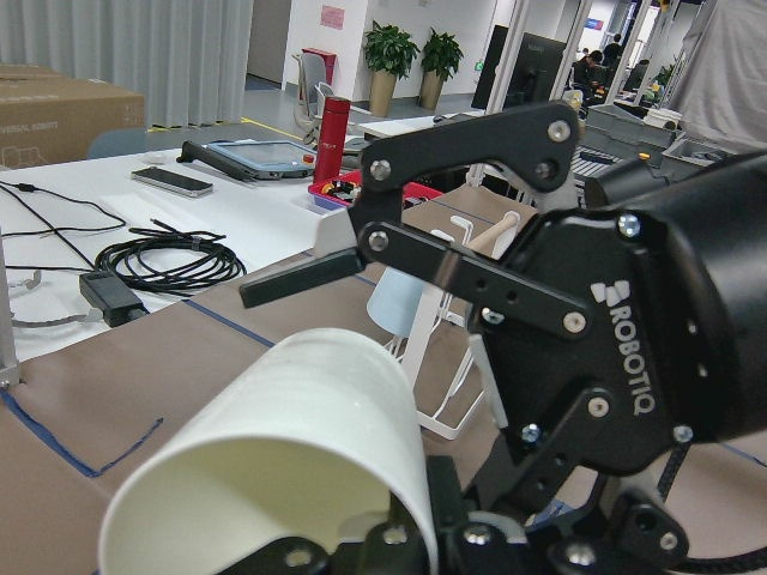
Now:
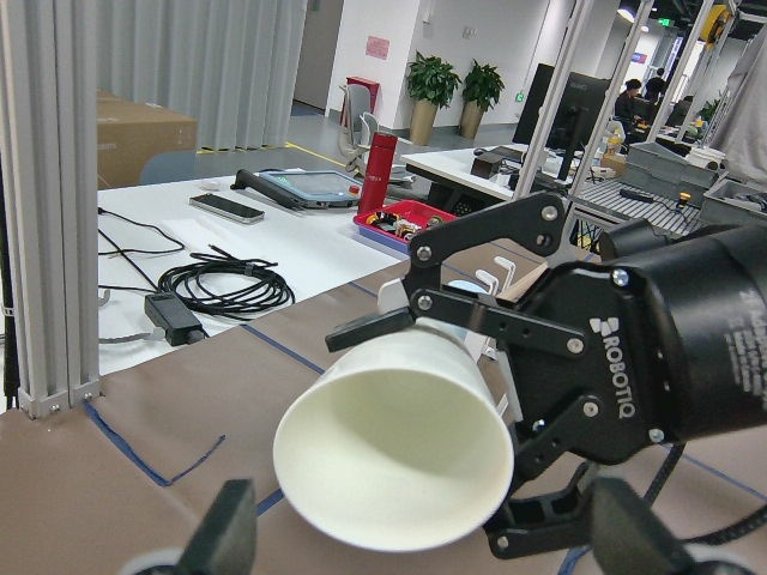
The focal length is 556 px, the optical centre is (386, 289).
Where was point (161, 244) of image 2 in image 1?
[99, 221]
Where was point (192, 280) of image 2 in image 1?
[133, 258]
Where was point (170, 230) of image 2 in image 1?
[110, 206]
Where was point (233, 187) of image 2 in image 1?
[179, 160]
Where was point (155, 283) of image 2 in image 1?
[92, 262]
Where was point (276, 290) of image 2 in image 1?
[225, 263]
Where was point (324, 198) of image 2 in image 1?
[276, 168]
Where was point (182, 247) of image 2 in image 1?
[123, 223]
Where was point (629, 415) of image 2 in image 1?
moved
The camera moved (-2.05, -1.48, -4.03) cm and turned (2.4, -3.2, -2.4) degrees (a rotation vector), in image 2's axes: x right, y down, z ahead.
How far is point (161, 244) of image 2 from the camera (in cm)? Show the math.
Match in image 1: (99, 221)
Lens distortion: small
With the camera's turn undone = (99, 221) rotated by (-2.4, 3.2, 2.4) degrees = (141, 235)
Shift in x = 141 - 161 = -20 px
Pixels from centre = 141 - 386 = -245 px
Depth = (focal length * move right - pixels from centre * move ahead) / shift = (556 * (-2.05) - (-245) * (-4.03)) / (-20) = (-1139.8 - 987.35) / (-20) = -2127.15 / (-20) = 106.4 cm
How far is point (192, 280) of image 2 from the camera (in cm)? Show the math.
Match in image 1: (133, 258)
Lens distortion: small
With the camera's turn undone = (133, 258) rotated by (-2.4, 3.2, 2.4) degrees = (171, 272)
Shift in x = 171 - 192 = -21 px
Pixels from centre = 171 - 386 = -215 px
Depth = (focal length * move right - pixels from centre * move ahead) / shift = (556 * (-2.05) - (-215) * (-4.03)) / (-21) = (-1139.8 - 866.45) / (-21) = -2006.25 / (-21) = 95.5 cm
